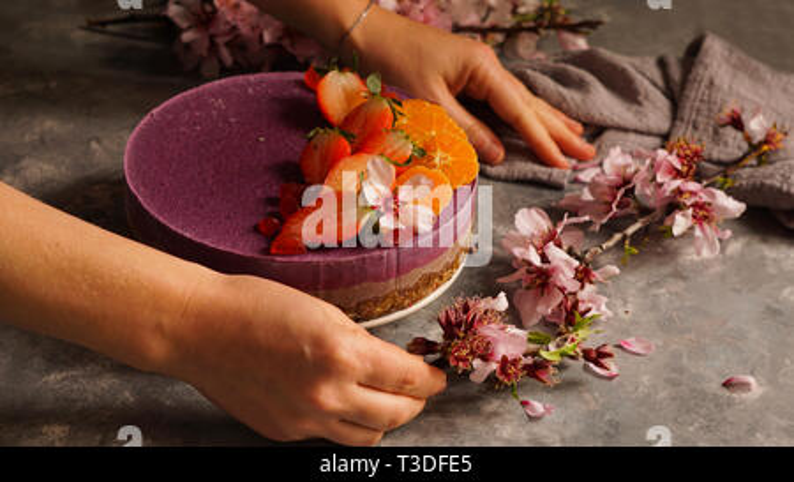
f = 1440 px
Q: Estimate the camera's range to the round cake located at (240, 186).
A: approx. 78.2cm
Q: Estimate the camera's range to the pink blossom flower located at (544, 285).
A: approx. 77.6cm
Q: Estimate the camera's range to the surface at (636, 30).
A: approx. 104.9cm
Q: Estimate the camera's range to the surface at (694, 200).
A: approx. 82.6cm
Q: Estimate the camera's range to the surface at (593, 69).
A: approx. 94.6cm
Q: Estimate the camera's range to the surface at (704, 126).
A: approx. 90.6cm
